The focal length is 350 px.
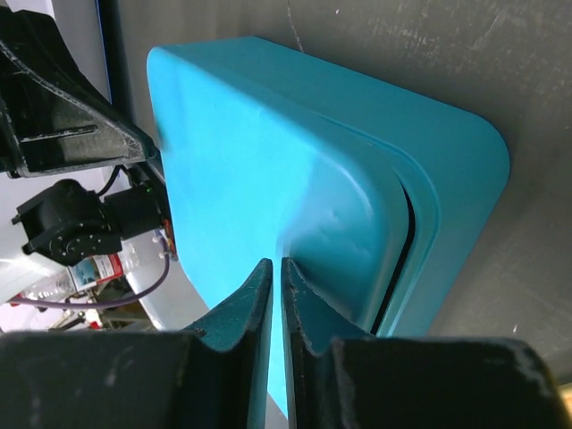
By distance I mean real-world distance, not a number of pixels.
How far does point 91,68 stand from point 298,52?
1.064 feet

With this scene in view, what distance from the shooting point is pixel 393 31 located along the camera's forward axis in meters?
0.148

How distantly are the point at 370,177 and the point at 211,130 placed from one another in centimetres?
9.5

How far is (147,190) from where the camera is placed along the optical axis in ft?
1.493

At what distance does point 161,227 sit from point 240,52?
33.9 cm

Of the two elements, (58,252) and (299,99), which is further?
(58,252)

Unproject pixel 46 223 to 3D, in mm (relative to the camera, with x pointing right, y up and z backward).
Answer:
(-264, -7, -381)

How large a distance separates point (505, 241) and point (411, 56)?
87mm

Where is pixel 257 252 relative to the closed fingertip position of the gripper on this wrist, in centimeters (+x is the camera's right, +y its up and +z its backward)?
(-1.0, 0.3, -1.8)

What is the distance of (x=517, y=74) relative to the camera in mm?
120

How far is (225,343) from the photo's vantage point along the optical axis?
0.065 meters

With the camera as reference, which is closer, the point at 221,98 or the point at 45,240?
the point at 221,98

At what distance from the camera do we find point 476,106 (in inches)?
5.27

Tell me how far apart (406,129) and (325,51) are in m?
0.086

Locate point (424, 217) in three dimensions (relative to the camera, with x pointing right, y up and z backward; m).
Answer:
(0.040, 0.000, -0.101)

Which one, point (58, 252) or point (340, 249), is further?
point (58, 252)

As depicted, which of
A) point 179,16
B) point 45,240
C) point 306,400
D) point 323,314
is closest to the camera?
point 306,400

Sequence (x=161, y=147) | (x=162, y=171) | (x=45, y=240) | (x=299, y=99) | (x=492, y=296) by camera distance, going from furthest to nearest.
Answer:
(x=162, y=171) > (x=45, y=240) > (x=161, y=147) > (x=492, y=296) > (x=299, y=99)

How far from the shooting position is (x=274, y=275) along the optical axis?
0.514ft

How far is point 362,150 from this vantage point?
10.4 cm

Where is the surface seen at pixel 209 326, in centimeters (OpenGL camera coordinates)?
(-1.7, -2.4, -7.8)

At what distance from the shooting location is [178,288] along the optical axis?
1.910 feet

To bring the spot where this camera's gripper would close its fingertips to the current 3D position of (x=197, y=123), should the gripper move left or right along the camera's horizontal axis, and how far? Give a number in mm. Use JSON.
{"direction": "left", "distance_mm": 40}

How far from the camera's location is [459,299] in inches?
6.73

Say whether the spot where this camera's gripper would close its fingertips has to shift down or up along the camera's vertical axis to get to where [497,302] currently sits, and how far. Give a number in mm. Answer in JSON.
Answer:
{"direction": "down", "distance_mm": 18}

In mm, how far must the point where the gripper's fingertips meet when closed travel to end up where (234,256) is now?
51

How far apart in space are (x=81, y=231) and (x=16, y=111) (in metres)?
0.203
